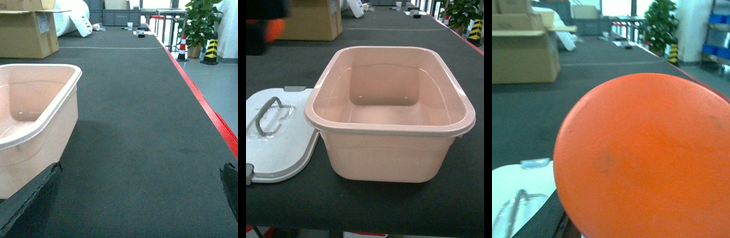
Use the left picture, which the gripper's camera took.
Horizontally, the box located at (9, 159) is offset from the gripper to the left.
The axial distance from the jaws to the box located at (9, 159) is 121 millimetres.
